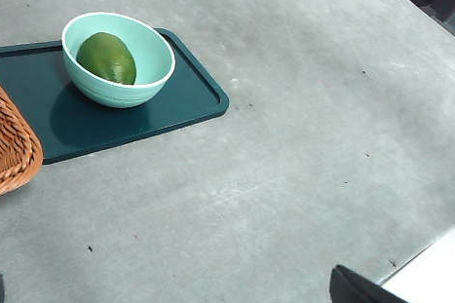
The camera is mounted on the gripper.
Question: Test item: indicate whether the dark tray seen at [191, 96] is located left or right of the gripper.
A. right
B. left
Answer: A

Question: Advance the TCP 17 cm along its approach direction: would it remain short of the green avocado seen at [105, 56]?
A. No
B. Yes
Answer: B

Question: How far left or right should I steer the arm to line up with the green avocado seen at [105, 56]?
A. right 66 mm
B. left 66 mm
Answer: B

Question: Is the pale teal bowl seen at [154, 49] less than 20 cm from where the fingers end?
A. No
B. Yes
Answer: A

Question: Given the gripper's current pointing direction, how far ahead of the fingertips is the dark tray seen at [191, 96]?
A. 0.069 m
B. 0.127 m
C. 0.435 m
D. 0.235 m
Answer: C

